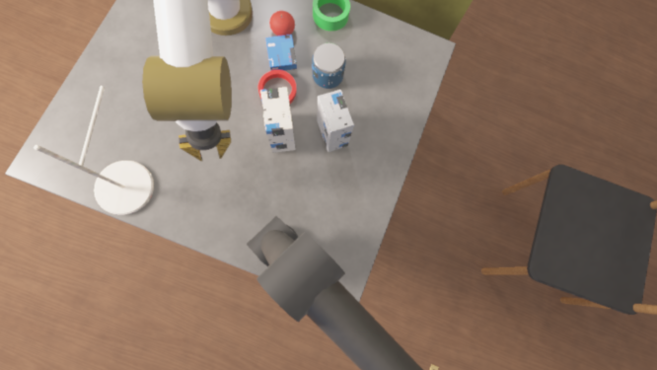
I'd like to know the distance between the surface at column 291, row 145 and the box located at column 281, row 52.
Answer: 25.8 centimetres
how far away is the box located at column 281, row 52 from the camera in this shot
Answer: 114.7 centimetres
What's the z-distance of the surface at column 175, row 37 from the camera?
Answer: 69.6 centimetres
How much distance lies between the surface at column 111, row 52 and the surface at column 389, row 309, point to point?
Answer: 138.1 centimetres
